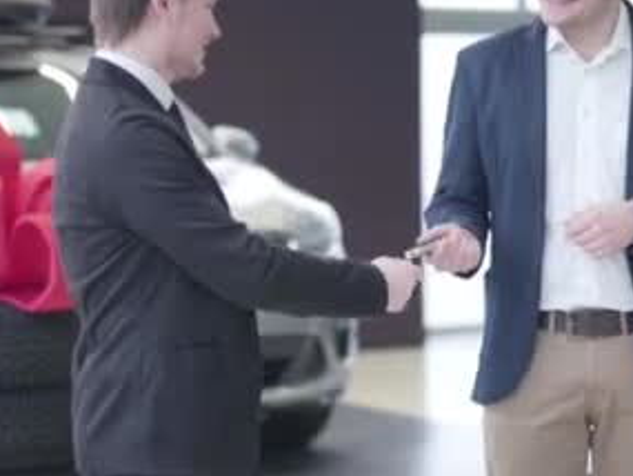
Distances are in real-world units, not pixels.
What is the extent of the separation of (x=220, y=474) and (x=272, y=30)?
302 inches

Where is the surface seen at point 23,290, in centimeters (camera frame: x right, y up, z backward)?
(-73, -13, -416)

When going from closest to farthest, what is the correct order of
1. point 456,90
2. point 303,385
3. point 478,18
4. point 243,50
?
point 456,90, point 303,385, point 243,50, point 478,18

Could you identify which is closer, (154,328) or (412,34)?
(154,328)

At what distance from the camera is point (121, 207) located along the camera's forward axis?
2.32m

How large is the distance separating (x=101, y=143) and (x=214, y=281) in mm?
252

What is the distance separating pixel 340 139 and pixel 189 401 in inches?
308

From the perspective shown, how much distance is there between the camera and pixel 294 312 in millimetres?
2443

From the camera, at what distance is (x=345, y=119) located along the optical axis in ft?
33.3

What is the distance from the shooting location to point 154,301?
7.81 ft

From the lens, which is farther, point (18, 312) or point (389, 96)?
point (389, 96)

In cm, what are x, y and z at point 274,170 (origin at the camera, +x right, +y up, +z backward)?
(-25, 41, -1001)

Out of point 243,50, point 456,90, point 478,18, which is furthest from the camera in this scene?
point 478,18

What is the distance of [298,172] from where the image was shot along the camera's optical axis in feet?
33.1

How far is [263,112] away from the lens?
9914 mm

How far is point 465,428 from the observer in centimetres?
671

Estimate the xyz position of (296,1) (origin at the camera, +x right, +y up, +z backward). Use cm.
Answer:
(-12, 143, -998)

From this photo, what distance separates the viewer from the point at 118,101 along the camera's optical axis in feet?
7.76

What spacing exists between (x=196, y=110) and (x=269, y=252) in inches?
288

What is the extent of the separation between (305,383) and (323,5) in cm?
490

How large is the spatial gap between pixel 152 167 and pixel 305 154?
7797 millimetres

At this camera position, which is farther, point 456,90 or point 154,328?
point 456,90

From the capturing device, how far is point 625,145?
8.96 feet
